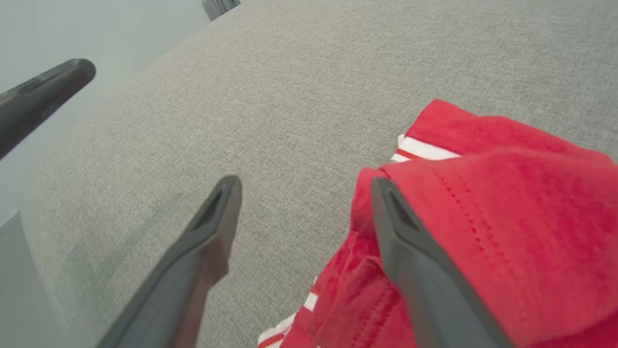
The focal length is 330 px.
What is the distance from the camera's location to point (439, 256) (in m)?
0.078

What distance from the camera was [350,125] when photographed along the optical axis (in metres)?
0.245

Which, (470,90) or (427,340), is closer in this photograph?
(427,340)

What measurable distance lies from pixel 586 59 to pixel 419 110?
11.5 cm

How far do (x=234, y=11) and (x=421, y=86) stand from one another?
1.219 ft

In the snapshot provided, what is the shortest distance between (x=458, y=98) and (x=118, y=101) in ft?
1.315

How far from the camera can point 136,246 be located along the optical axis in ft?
0.815

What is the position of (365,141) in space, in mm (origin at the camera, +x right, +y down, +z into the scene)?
(39, -23, 230)

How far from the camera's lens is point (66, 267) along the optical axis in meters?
0.273

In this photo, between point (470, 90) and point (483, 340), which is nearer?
point (483, 340)

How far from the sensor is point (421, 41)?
0.939ft

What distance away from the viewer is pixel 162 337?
60 millimetres

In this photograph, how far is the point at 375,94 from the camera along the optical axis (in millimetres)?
258

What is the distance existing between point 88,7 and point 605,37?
974 mm

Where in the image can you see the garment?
(536, 221)

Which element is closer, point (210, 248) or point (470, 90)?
point (210, 248)

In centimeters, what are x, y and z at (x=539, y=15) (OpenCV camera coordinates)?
(19.0, -13.1, 27.0)

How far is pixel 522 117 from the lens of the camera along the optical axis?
20.3cm
